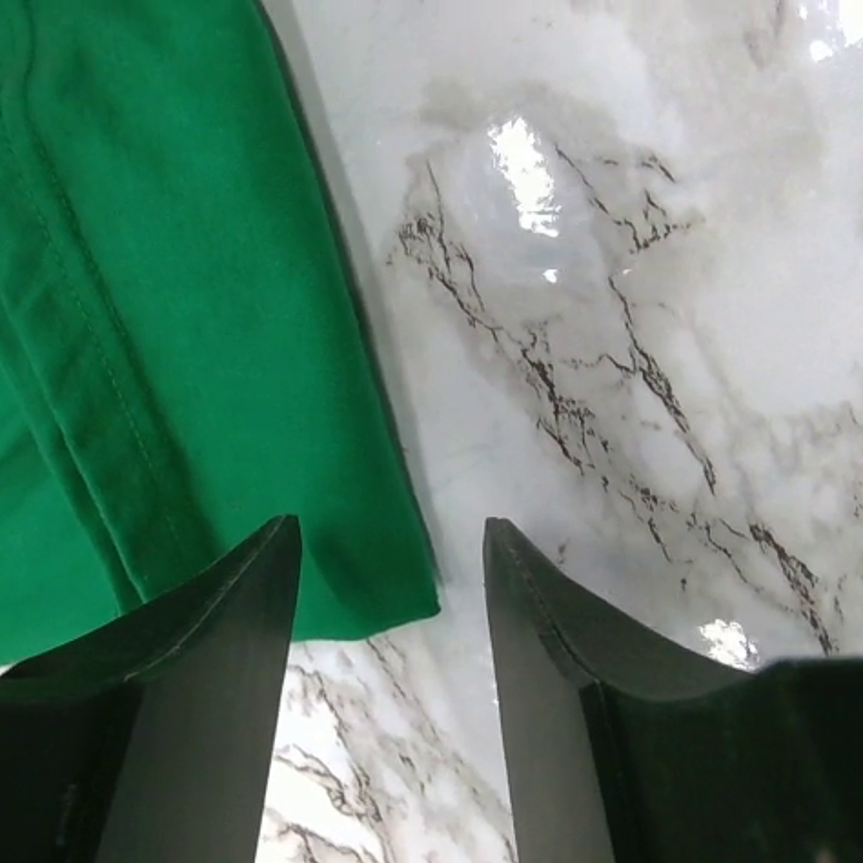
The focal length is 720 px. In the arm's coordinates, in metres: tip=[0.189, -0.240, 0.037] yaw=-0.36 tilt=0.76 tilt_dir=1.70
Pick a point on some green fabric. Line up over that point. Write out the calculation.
Green fabric: pixel (102, 368)
Going straight down, the gripper lands at: (435, 504)
Error right in the picture ≈ -0.063 m
Error up in the picture ≈ 0.034 m
Picture right, in the arm's axes = (cos(yaw), sin(yaw)) = (cos(-0.36), sin(-0.36)) = (0.936, -0.352)
Picture up, in the arm's axes = (-sin(yaw), cos(yaw)) = (0.352, 0.936)
Move = error right · picture right + error up · picture up = -0.063 · (0.936, -0.352) + 0.034 · (0.352, 0.936) = (-0.047, 0.054) m
New position = tip + move = (0.189, -0.240) + (-0.047, 0.054) = (0.142, -0.186) m
Length of the move = √((-0.047)² + 0.054²) = 0.072 m
Lined up already (within 0.02 m)? 0.072 ≥ 0.02, so no
